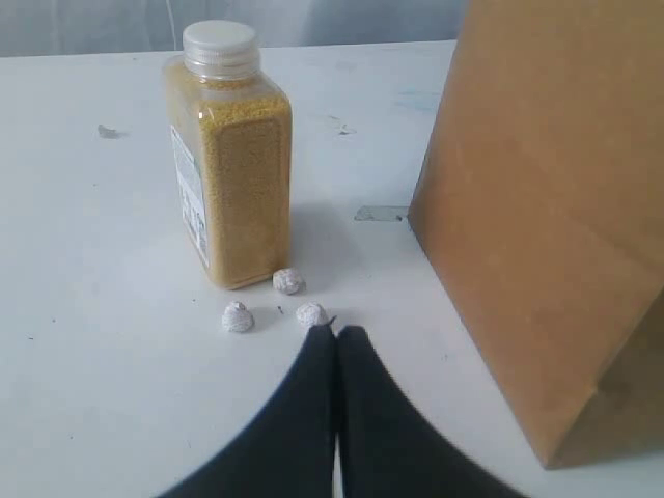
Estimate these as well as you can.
**Where along the depth axis is the bottle seen at (230, 155), counting from the camera? Round it.**
It's about 27 centimeters away.

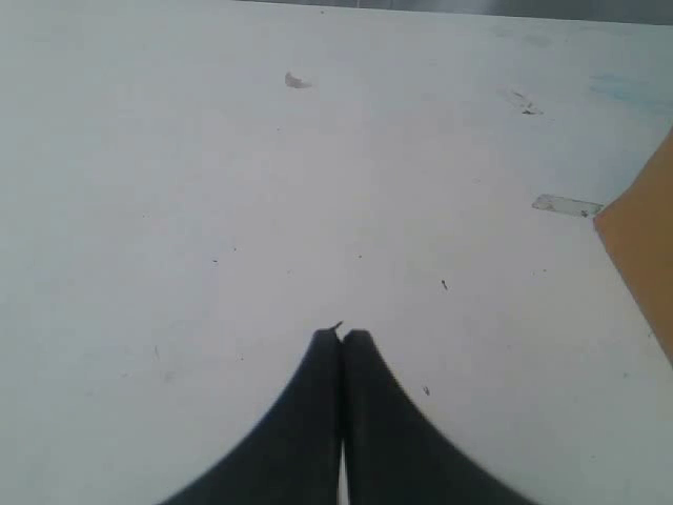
**Where along the depth axis is the bag seen at (644, 242), counting from the camera? Round it.**
It's about 31 centimeters away.

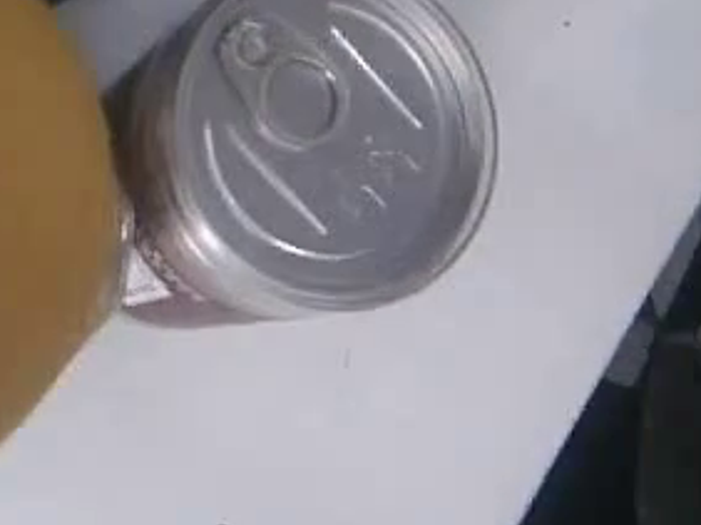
**Where along the depth axis is the spot at (147, 421), counting from the camera? Round it.**
It's about 35 centimeters away.

